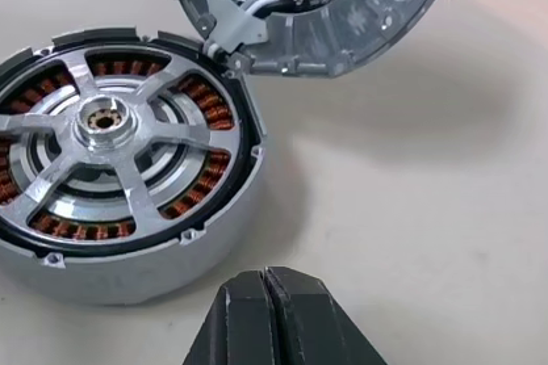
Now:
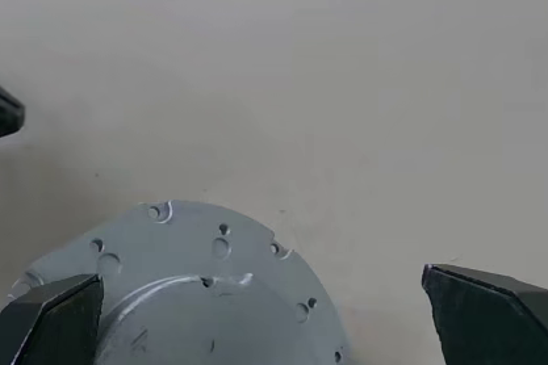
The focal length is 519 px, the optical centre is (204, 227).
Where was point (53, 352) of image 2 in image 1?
on the gripper
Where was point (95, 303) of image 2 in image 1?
on the gripper
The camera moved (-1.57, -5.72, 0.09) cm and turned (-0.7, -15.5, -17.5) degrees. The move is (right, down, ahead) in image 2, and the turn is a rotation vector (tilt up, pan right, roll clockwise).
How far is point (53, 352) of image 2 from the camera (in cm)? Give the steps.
Same point in image 1: it moves with the camera, so can't triangulate
Depth ≈ 7.4 cm
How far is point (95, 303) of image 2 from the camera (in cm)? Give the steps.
Same point in image 1: it moves with the camera, so can't triangulate
Depth ≈ 9.9 cm
